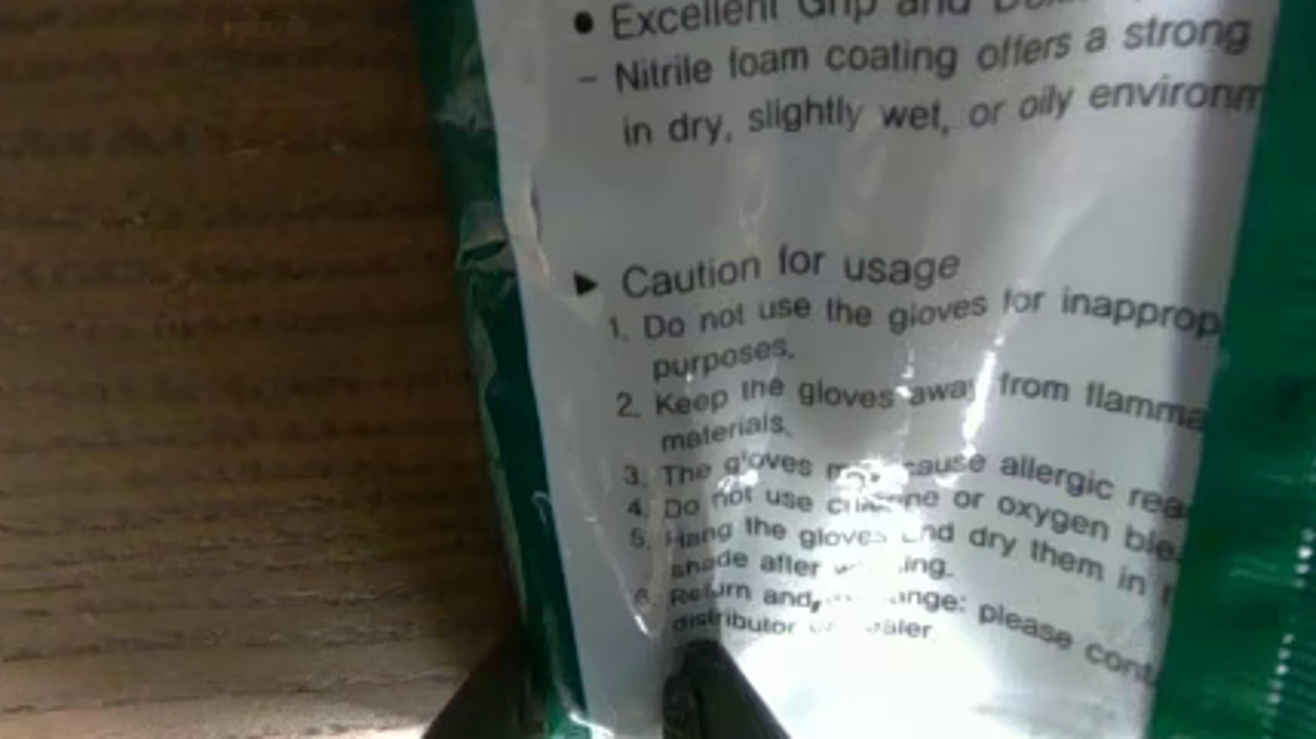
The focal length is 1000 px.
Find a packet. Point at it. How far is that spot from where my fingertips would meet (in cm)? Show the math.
Where the fingertips would meet: pixel (590, 694), depth ~ 9.5 cm
Packet: pixel (848, 29), depth ~ 7.5 cm
Forward = object depth - fingertip depth = 7.5 - 9.5 = -2.0 cm
Right of the fingertips ~ 2.0 cm
Down from the fingertips ~ -5.7 cm
Distance = sqrt(forward**2 + right**2 + down**2) = sqrt((-2.0)**2 + 2.0**2 + (-5.7)**2) = 6.4 cm
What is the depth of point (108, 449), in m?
0.080
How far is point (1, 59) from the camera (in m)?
0.069
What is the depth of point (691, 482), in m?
0.087
